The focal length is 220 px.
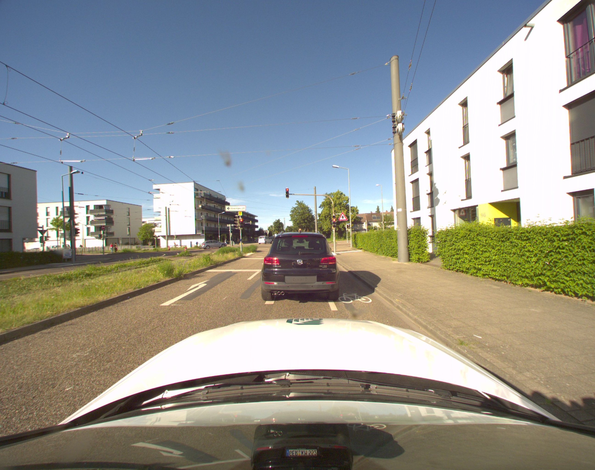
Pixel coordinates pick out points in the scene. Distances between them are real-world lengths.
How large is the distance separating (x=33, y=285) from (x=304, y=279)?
34.4 ft

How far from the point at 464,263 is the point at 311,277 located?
5665 mm

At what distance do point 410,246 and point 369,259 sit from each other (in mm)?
2407

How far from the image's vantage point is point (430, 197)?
1495cm

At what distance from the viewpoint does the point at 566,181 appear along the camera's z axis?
7293 mm

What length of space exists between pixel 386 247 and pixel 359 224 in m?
59.0

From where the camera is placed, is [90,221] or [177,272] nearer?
[177,272]

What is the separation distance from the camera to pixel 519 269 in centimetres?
548

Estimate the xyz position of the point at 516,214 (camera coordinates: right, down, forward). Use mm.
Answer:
(9986, -887, 10353)

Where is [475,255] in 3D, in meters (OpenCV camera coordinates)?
(5.26, 0.64, 6.74)

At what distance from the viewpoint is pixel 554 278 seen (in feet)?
15.5

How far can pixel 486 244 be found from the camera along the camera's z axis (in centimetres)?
632

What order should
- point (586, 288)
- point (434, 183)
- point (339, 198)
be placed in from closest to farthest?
point (586, 288), point (434, 183), point (339, 198)

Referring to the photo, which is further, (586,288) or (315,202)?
(315,202)

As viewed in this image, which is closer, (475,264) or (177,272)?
(475,264)

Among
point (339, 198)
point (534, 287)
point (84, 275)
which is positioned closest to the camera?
point (534, 287)

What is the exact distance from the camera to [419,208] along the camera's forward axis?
16843 millimetres

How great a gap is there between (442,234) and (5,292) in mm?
14985

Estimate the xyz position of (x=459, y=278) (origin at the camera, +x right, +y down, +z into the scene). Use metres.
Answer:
(4.70, 1.30, 6.62)

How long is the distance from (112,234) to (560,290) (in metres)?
79.0

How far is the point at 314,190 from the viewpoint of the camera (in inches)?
2044

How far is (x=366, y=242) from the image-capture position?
18.2 meters

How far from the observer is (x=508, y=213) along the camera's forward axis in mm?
10357
